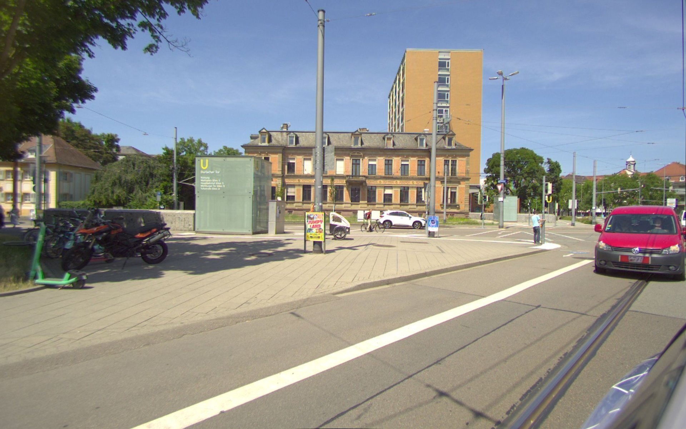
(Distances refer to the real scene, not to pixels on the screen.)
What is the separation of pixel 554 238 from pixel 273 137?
44948mm

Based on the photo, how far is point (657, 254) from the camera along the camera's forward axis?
8222 millimetres

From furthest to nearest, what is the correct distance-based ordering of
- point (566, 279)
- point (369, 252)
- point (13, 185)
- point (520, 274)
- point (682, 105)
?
1. point (13, 185)
2. point (682, 105)
3. point (369, 252)
4. point (520, 274)
5. point (566, 279)

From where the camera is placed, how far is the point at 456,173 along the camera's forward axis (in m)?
55.2

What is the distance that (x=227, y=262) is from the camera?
29.2 ft

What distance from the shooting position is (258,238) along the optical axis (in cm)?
1626

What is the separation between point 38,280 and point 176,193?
5195cm

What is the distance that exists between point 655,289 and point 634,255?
1676mm

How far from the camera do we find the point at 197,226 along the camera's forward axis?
19.5m

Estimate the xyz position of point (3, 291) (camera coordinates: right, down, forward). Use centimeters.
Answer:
(-529, 123, 560)

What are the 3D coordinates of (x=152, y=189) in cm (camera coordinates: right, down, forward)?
(-2747, -300, 5238)

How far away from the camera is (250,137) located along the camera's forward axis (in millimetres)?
59144

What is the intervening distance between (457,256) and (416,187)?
152 feet

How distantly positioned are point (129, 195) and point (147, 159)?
5.88 metres

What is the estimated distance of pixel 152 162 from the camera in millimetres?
54392

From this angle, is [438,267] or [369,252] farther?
[369,252]

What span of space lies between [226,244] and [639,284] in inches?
479

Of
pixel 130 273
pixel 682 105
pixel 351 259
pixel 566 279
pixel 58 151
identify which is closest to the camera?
pixel 130 273

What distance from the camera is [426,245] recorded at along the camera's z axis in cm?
1414

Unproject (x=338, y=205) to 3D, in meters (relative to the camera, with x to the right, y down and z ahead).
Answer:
(-0.05, -0.81, 56.49)

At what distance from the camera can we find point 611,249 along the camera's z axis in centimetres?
888

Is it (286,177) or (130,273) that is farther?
(286,177)

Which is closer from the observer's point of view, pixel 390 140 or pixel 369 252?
pixel 369 252
